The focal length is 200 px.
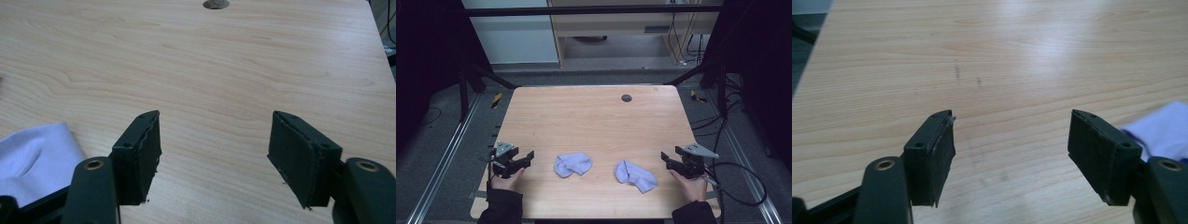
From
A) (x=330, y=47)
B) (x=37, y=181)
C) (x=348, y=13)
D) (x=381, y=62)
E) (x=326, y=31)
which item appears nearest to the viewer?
(x=37, y=181)

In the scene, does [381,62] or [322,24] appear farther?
[322,24]

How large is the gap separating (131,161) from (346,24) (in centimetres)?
36.5

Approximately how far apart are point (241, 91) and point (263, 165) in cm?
8.5

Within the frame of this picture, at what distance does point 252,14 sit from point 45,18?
0.38 metres

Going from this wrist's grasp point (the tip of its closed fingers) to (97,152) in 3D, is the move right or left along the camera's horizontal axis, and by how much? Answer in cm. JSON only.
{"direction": "left", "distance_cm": 9.7}

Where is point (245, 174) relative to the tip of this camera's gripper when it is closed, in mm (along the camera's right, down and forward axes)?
(28, 42, 43)

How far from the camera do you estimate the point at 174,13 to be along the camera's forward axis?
35.5 centimetres

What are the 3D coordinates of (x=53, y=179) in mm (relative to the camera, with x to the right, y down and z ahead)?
(-114, 54, 159)

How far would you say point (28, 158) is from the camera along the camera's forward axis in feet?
0.56

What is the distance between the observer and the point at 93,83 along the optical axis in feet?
0.79

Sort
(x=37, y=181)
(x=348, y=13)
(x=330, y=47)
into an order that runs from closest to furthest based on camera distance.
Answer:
(x=37, y=181) < (x=330, y=47) < (x=348, y=13)

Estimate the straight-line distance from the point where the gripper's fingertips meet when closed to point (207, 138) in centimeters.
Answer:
7.0

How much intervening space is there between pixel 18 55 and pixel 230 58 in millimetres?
309

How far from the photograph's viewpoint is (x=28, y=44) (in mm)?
316

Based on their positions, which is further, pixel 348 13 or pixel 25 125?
pixel 348 13

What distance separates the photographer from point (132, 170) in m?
0.07

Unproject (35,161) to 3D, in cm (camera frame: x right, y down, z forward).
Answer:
(-13.7, 4.2, 17.0)

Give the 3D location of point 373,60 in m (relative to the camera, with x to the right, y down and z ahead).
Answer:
(0.206, -0.059, 0.235)

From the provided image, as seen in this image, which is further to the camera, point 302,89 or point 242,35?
point 242,35

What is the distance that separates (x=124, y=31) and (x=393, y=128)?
1.153 ft

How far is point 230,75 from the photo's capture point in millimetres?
235

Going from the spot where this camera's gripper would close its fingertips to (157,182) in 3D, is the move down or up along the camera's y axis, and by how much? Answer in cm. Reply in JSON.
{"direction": "down", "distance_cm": 4.8}

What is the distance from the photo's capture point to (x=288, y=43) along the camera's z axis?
27.1 cm

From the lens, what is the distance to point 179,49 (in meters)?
0.28

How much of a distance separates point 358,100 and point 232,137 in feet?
0.43

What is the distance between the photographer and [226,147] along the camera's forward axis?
17.2cm
